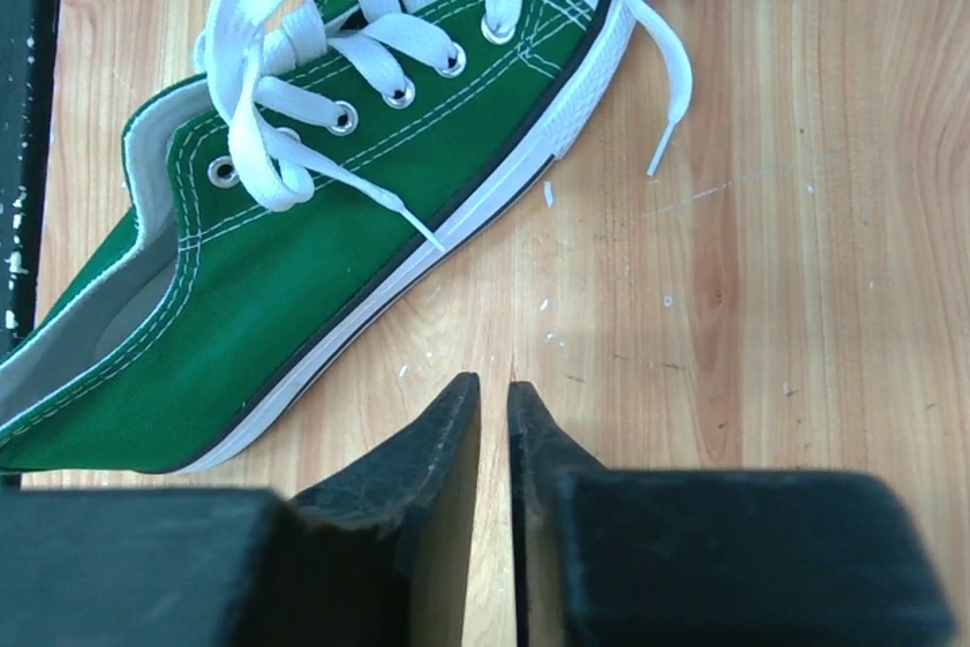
would 1 inch of forward travel leave the gripper short of the shoe near (360,128)
[1] Yes
[2] No
1
What's the horizontal offset of the shoe near (360,128) from the tool tip in this view?
[1] 1.5 inches right
[2] 1.5 inches left
2
